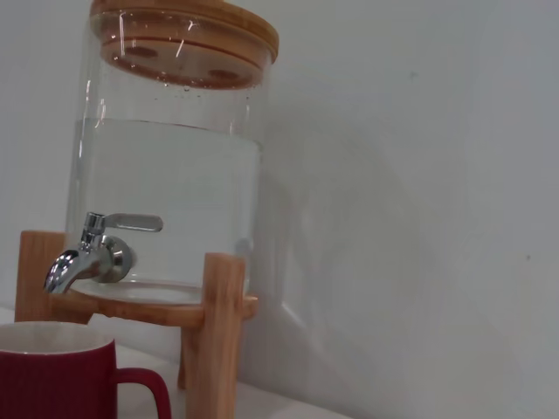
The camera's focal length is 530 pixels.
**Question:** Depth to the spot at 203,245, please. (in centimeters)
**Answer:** 40 centimeters

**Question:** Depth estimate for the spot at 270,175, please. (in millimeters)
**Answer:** 539 millimeters

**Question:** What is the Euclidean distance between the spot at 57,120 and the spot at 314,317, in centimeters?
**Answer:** 47 centimeters

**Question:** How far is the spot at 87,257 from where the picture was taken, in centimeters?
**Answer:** 35 centimeters

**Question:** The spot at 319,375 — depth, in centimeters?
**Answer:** 51 centimeters

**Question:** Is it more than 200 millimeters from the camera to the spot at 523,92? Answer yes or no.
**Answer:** yes

